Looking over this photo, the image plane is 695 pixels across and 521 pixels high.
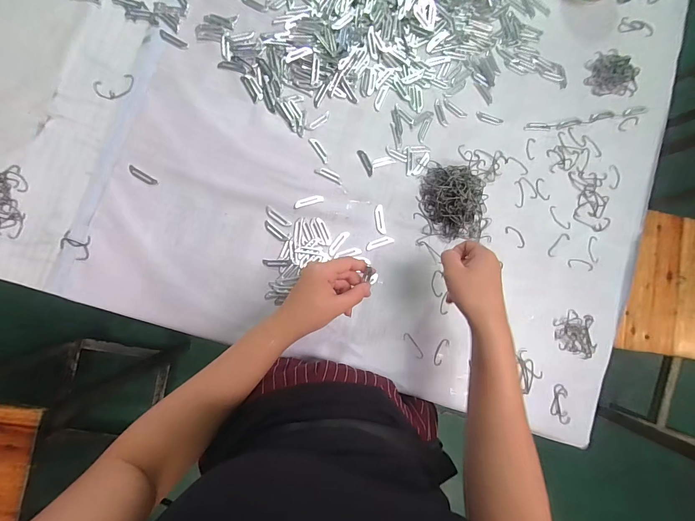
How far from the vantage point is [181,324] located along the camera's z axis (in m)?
0.423

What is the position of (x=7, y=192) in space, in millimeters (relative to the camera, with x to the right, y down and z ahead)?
(-434, -87, 420)

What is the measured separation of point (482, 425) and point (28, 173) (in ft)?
2.034

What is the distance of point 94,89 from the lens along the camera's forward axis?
44.1cm

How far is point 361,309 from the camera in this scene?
18.18 inches

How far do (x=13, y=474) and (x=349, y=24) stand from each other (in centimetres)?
88.7

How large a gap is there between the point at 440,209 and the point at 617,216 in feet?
0.908

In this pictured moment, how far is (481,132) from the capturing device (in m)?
0.495

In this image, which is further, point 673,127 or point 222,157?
point 673,127

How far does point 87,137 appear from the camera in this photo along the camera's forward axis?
432 millimetres

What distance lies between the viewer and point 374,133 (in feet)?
1.567

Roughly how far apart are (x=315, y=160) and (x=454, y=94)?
235 millimetres

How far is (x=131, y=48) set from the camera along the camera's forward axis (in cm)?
44.9

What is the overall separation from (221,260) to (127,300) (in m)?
0.121

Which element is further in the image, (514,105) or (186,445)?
(514,105)

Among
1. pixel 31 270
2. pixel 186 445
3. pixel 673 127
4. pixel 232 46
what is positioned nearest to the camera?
pixel 186 445

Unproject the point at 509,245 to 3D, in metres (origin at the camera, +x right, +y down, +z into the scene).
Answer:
(0.240, -0.022, 0.487)

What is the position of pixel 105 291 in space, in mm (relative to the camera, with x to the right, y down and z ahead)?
(-304, 38, 412)

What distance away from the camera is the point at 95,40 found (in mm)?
445

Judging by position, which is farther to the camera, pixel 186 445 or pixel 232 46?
pixel 232 46

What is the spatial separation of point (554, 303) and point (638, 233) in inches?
6.69

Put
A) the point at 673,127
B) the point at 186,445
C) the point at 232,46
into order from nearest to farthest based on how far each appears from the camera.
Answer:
the point at 186,445, the point at 232,46, the point at 673,127

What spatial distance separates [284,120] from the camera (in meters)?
0.462
